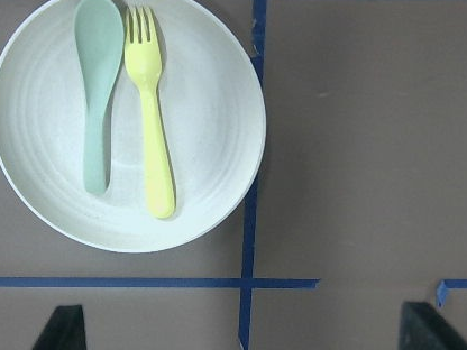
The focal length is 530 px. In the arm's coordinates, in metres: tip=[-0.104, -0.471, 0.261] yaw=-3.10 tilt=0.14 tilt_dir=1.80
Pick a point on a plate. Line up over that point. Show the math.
Plate: at (210, 90)
Where the gripper would land: (216, 125)
Error right in the image ≈ -0.004 m
Error up in the image ≈ 0.027 m
Image right, in the arm's axes = (cos(yaw), sin(yaw)) = (cos(-3.10), sin(-3.10)) = (-0.999, -0.042)
Image up, in the arm's axes = (-sin(yaw), cos(yaw)) = (0.042, -0.999)
Move = error right × image right + error up × image up = -0.004 × (-0.999, -0.042) + 0.027 × (0.042, -0.999) = (0.005, -0.027) m
Goal = tip + move = (-0.104, -0.471) + (0.005, -0.027) = (-0.099, -0.498) m
Distance to move = √(0.005² + (-0.027)²) = 0.027 m
Lined up before moving (within 0.02 m)? 0.027 ≥ 0.02, so no
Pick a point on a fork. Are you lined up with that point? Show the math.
Fork: at (143, 58)
Where the gripper would land: (216, 125)
Error right in the image ≈ -0.051 m
Error up in the image ≈ 0.052 m
Image right, in the arm's axes = (cos(yaw), sin(yaw)) = (cos(-3.10), sin(-3.10)) = (-0.999, -0.042)
Image up, in the arm's axes = (-sin(yaw), cos(yaw)) = (0.042, -0.999)
Move = error right × image right + error up × image up = -0.051 × (-0.999, -0.042) + 0.052 × (0.042, -0.999) = (0.053, -0.050) m
Goal = tip + move = (-0.104, -0.471) + (0.053, -0.050) = (-0.051, -0.521) m
Distance to move = √(0.053² + (-0.050)²) = 0.073 m
Lined up (within 0.02 m)? 0.073 ≥ 0.02, so no
